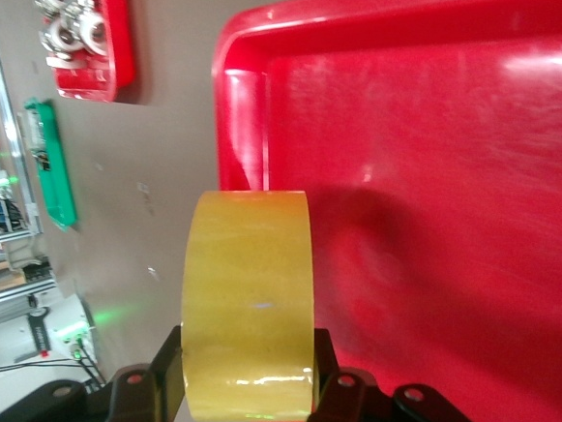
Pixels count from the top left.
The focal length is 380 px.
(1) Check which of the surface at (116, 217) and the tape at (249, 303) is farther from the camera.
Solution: surface at (116, 217)
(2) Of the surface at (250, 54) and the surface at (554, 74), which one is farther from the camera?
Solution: surface at (250, 54)
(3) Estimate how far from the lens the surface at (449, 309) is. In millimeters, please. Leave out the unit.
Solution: 188
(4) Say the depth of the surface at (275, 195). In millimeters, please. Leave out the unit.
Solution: 173
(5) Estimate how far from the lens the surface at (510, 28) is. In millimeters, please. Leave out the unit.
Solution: 136
